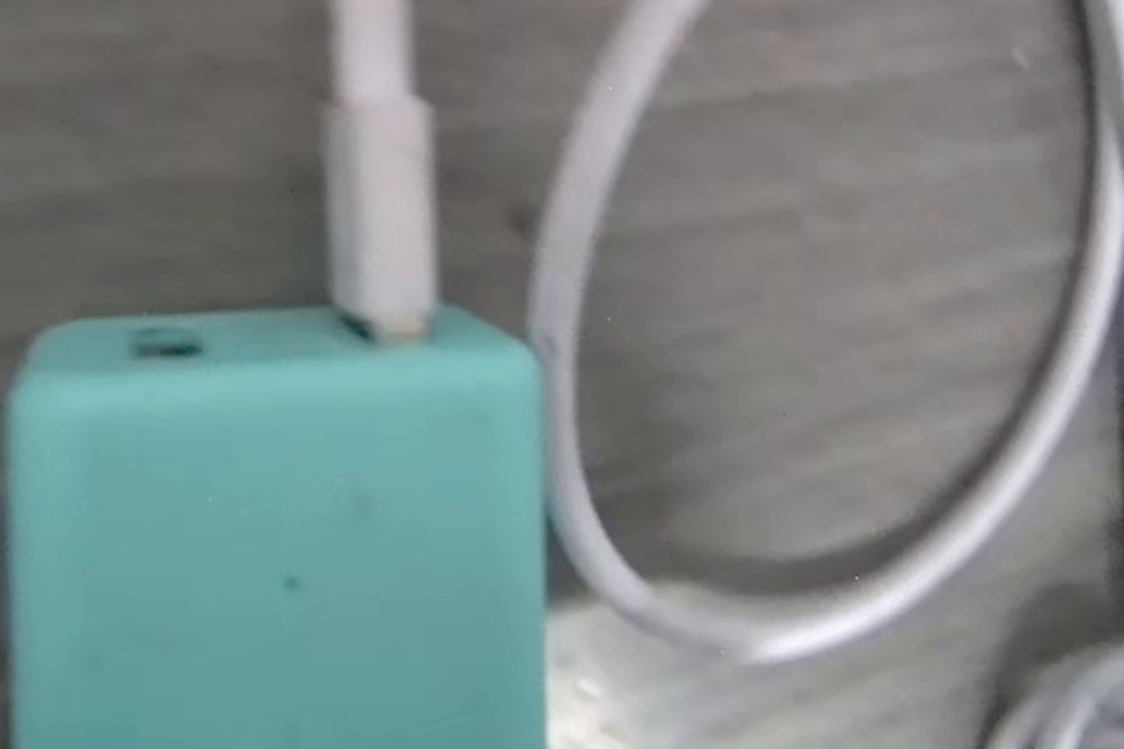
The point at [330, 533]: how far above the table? 2.6 cm
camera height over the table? 9.3 cm
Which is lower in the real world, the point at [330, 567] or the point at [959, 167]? the point at [959, 167]
